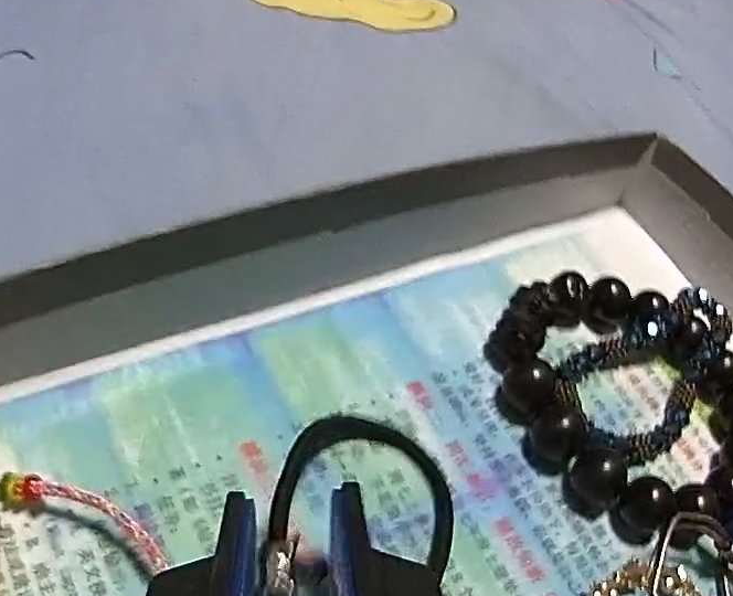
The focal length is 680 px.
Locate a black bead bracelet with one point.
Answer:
(617, 412)

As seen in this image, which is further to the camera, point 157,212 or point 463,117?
point 463,117

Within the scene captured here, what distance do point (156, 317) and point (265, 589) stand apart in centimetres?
6.8

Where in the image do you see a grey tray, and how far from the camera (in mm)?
(187,246), 149 mm

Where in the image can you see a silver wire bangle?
[687,594]

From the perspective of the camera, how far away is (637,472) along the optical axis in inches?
6.62

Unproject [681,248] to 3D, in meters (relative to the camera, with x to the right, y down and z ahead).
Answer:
(0.115, -0.019, 0.228)

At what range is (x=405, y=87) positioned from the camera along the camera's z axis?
26.9 cm

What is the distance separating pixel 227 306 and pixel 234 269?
0.035 ft

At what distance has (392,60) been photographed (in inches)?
11.13

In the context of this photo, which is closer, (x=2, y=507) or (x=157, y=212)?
(x=2, y=507)

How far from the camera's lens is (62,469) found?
0.434 ft

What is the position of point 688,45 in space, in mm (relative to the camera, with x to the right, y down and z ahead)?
(229, -179, 419)

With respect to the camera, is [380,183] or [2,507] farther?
[380,183]

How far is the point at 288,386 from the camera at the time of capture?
0.531 feet

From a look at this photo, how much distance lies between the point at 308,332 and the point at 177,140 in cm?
8.8

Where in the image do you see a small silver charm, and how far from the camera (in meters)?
(282, 570), 0.131 meters

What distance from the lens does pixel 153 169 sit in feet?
0.669

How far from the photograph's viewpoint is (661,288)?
221 millimetres

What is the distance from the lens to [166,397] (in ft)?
0.495

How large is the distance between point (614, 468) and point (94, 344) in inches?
5.06
